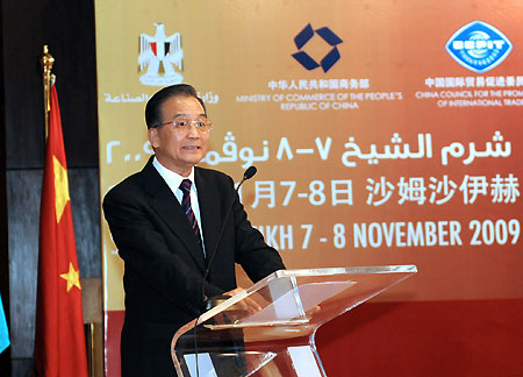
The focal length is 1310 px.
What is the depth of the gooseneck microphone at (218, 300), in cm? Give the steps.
Edges: (246, 168), (212, 307)
True span parallel to the image plane ≈ 32.8 cm
Span in the image = √((246 − 212)² + (307 − 168)²) = 143 px
Depth = focal length × true span ÷ span in the image = 1310 × 32.8 ÷ 143 = 300.5 cm
